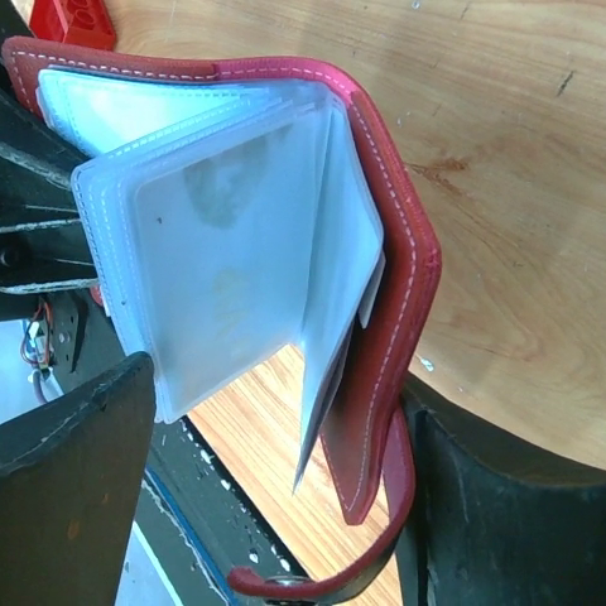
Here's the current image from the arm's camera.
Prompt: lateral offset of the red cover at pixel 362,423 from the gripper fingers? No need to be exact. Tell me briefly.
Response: Looks like 23 mm right.

